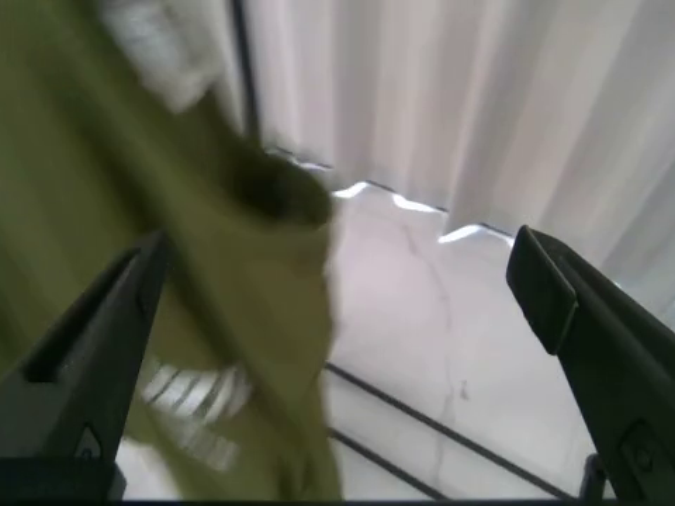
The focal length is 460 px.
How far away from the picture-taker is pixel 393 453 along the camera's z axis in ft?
3.515

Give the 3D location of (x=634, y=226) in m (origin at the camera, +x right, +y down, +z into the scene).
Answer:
(0.719, -0.063, 1.144)

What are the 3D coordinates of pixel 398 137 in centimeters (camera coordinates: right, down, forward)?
(18.3, -35.3, 139.7)

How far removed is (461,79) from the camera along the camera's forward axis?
1165 mm

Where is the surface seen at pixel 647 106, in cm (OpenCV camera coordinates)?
(65.1, -31.0, 99.3)

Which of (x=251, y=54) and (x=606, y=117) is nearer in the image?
(x=606, y=117)

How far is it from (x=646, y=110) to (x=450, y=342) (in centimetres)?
69.6

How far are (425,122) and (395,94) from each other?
0.116 metres

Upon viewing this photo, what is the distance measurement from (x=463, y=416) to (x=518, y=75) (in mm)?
824

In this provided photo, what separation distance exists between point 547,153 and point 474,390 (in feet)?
2.048

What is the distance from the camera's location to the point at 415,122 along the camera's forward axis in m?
1.328

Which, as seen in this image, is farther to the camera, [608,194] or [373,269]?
[373,269]

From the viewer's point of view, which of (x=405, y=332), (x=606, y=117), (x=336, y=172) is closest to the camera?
(x=606, y=117)

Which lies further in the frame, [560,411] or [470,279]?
[470,279]

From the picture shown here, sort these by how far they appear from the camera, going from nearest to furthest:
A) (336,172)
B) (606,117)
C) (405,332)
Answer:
(606,117) → (405,332) → (336,172)

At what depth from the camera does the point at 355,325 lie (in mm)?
1284

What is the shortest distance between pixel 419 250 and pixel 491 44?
2.040 feet

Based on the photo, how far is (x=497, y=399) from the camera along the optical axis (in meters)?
1.156

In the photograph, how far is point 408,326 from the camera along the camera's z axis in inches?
50.54

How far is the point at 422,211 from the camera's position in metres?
1.528

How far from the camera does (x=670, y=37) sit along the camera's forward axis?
2.926 ft

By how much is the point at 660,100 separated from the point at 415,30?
1.813 feet

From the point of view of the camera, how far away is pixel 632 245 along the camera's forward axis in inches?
46.46
